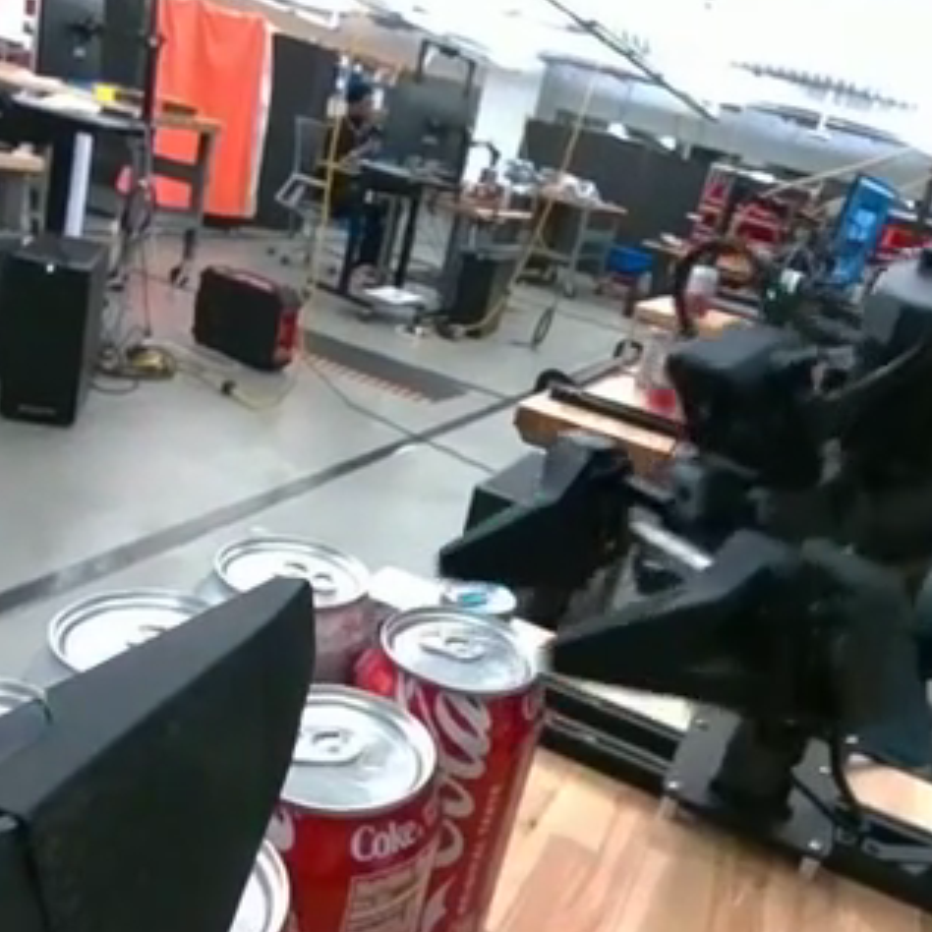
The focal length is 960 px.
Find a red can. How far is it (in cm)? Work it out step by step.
Position in the image: (449, 665)
Edge pixels: (436, 609), (487, 908)
Size in pixels = sqrt((487 - 436)^2 + (908 - 609)^2) = 303 px
Real size: about 10.0 cm
Distance from the camera = focal length * real size / size in pixels = 960 * 10.0 / 303 = 31.7 cm
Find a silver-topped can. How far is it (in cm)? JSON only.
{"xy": [107, 623], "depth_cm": 27.7}
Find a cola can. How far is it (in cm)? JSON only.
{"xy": [352, 629], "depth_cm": 33.2}
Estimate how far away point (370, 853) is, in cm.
23.4
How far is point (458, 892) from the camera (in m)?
0.295
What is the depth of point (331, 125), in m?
5.327
